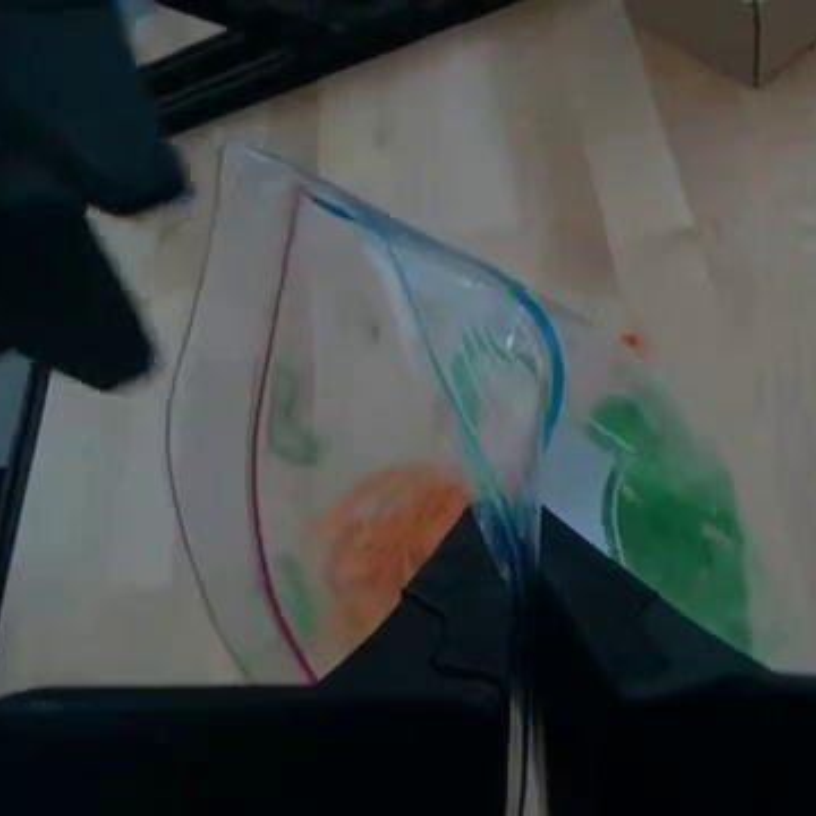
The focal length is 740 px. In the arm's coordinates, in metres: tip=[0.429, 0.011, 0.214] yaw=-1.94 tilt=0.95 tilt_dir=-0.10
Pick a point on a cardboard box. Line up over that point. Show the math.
Cardboard box: at (746, 35)
Spot straight below the gripper: (646, 730)
Error right in the image ≈ 0.100 m
Error up in the image ≈ 0.316 m
Image right, in the arm's axes = (cos(yaw), sin(yaw)) = (cos(-1.94), sin(-1.94)) = (-0.361, -0.933)
Image up, in the arm's axes = (-sin(yaw), cos(yaw)) = (0.933, -0.361)
Move = error right * image right + error up * image up = 0.100 * (-0.361, -0.933) + 0.316 * (0.933, -0.361) = (0.259, -0.207) m
Target = tip + move = (0.429, 0.011) + (0.259, -0.207) = (0.688, -0.196) m
Length of the move = sqrt(0.259^2 + (-0.207)^2) = 0.332 m
Lined up already (within 0.02 m)? 0.332 >= 0.02, so no
